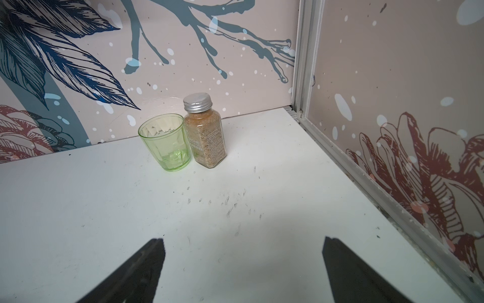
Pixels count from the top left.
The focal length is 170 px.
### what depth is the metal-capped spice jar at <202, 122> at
I'd estimate 26.1 centimeters.

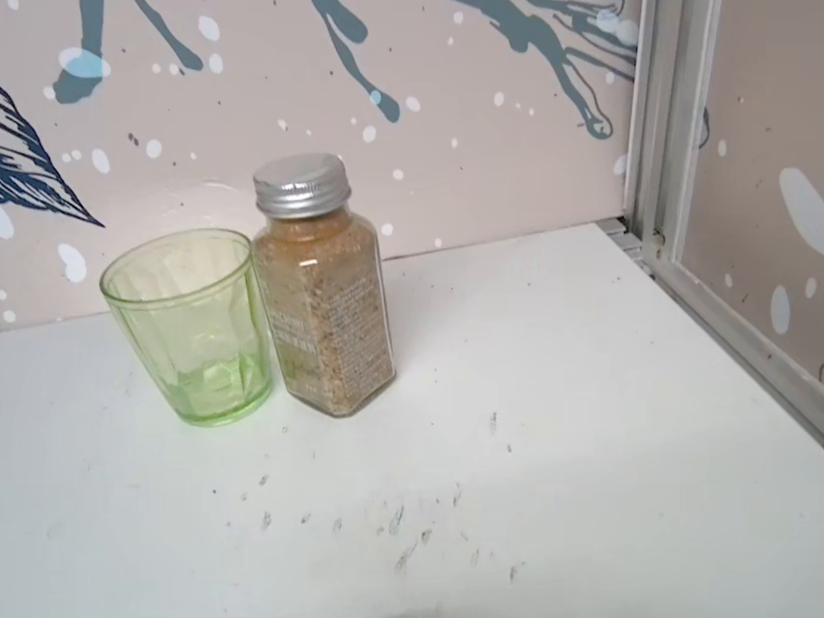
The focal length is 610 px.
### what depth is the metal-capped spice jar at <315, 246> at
I'd estimate 27.2 centimeters.

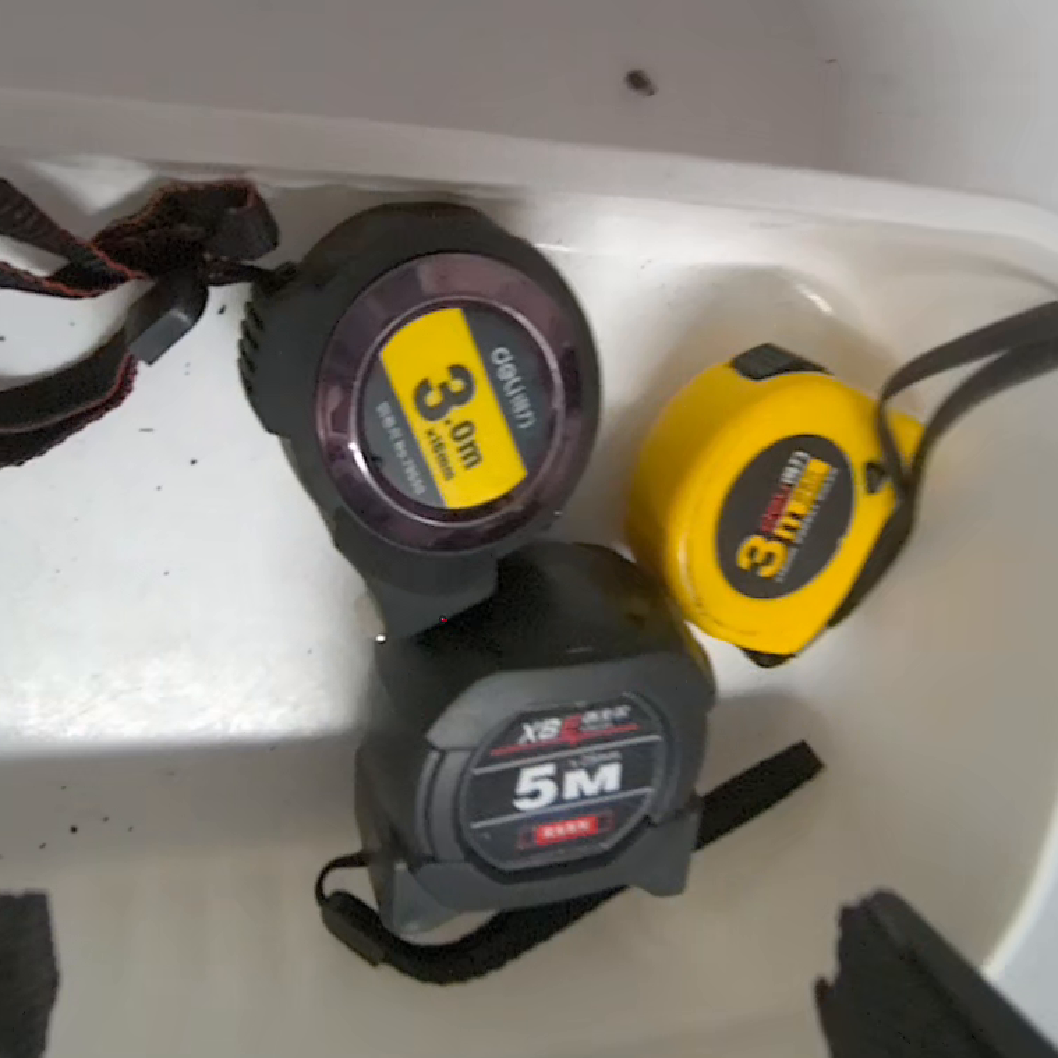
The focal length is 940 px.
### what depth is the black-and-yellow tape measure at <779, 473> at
I'd estimate 19.0 centimeters.

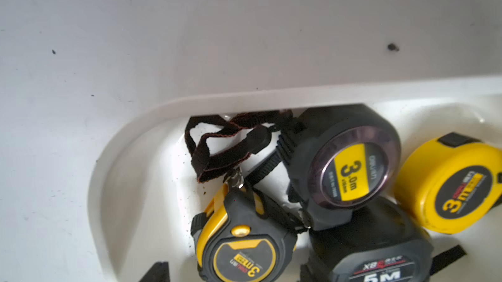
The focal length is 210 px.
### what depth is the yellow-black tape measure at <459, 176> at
I'd estimate 12.0 centimeters.

